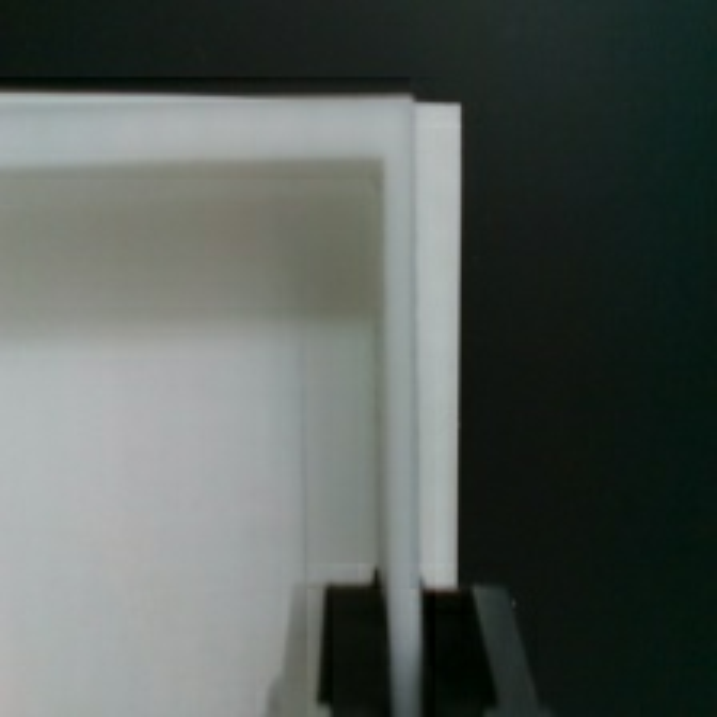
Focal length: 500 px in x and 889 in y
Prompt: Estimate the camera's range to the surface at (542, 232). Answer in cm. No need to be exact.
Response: 19 centimetres.

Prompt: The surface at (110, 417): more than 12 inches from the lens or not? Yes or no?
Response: No.

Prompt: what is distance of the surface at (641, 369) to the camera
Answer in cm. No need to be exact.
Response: 20 centimetres.

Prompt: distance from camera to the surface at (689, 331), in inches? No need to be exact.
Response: 8 inches.

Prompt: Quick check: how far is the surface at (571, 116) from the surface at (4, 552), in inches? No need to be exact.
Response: 8 inches.

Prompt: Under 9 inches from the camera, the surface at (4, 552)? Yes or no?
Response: Yes.

